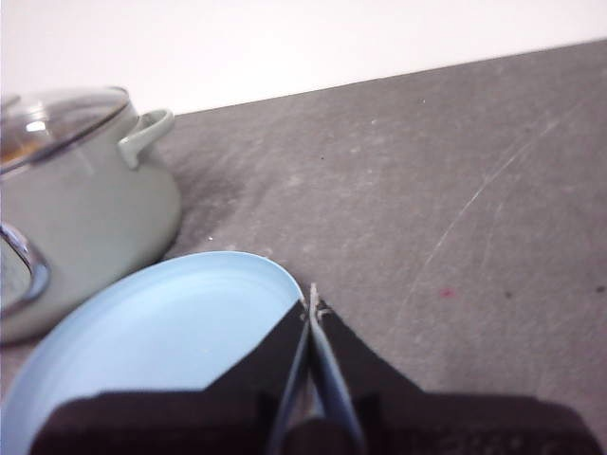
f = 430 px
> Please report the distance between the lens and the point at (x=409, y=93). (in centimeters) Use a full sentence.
The distance between the lens and the point at (x=409, y=93) is 63.0 centimeters.
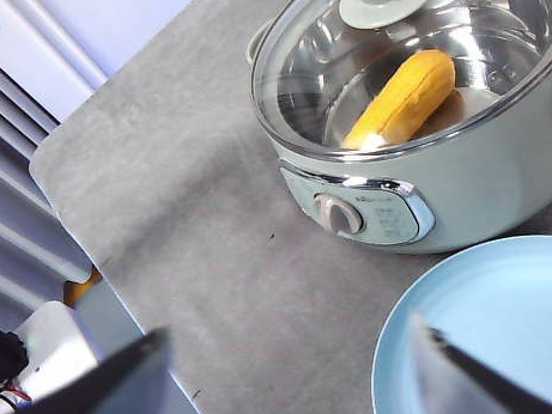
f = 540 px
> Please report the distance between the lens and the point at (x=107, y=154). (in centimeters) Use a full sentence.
The distance between the lens and the point at (x=107, y=154) is 73.3 centimeters.
